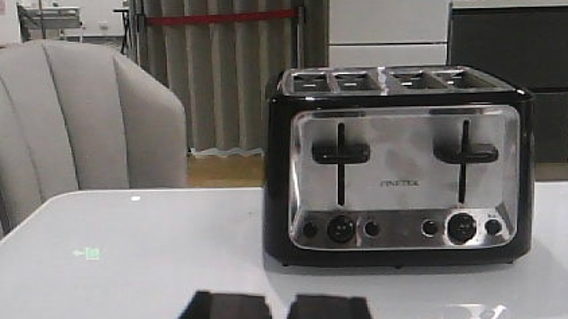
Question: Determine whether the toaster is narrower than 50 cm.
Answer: Yes

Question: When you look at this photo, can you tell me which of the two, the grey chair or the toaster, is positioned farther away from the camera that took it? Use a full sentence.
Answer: In this photo, of the grey chair and the toaster, the more distant one is the grey chair.

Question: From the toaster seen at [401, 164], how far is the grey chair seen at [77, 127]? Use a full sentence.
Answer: Going straight from the toaster to the grey chair covers 118 cm.

